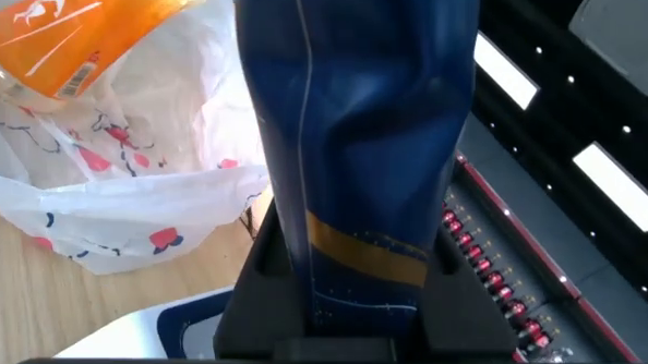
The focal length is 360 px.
Distance of pixel (x=166, y=153) from camera < 0.17 m? Write 1 for yes and 0 for no.
Answer:
0
Where along the depth axis is pixel (x=616, y=352), counting from the camera? Round it. Answer in a sentence.
Answer:
The camera depth at pixel (x=616, y=352) is 1.7 m.
Next: pixel (x=481, y=252) or pixel (x=172, y=244), which is closer to the camera? Answer in a sentence.
Answer:
Between pixel (x=481, y=252) and pixel (x=172, y=244), the lens is nearest to pixel (x=172, y=244).
Range to pixel (x=637, y=246)? Round it. Answer in a sentence.
Answer:
In camera coordinates, pixel (x=637, y=246) has a depth of 2.0 m.
Need depth of pixel (x=559, y=261) from the camera. Round it. Answer in a sentence.
Answer:
In this image, the depth of pixel (x=559, y=261) is roughly 2.0 m.
Given 4 m, is pixel (x=512, y=237) nearer the camera than that? Write 1 for yes and 0 for no.
Answer:
1
